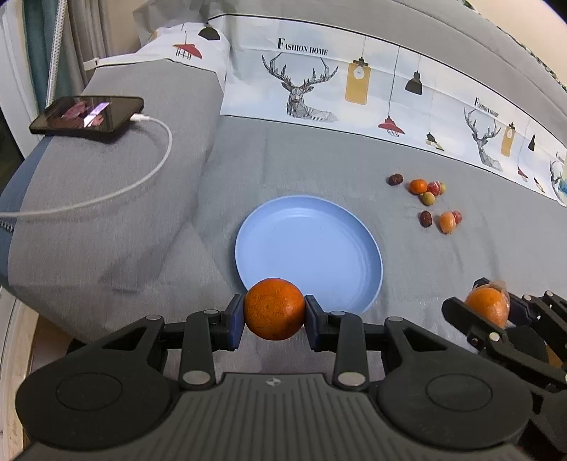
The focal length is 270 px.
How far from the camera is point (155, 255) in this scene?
237 millimetres

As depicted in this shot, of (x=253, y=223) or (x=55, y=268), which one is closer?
(x=55, y=268)

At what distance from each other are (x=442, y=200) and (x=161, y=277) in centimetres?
54.1

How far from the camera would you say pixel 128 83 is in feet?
0.974

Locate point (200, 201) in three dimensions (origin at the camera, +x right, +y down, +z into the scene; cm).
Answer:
(-11.7, -5.5, 39.3)

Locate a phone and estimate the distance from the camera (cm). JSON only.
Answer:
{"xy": [89, 119], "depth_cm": 22.1}

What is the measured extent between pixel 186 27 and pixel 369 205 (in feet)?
1.943

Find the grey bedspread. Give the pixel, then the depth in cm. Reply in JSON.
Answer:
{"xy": [301, 160], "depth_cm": 48.2}

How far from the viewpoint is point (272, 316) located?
0.418 ft

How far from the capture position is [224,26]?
483 millimetres

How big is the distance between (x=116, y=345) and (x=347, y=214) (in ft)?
1.181

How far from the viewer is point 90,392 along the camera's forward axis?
44 mm

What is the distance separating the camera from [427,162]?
548 mm

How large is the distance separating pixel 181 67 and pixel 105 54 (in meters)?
0.630

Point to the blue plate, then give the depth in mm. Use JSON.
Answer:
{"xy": [308, 245], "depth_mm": 369}

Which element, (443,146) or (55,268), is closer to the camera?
(55,268)

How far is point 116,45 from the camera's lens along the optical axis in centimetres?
63.7

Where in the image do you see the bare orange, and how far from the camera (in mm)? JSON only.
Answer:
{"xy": [275, 309], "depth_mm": 129}

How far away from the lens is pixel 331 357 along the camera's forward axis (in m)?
0.290

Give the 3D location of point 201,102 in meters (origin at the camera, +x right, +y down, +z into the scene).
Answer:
(-0.115, -0.208, 0.360)

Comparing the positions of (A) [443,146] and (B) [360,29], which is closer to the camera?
(B) [360,29]
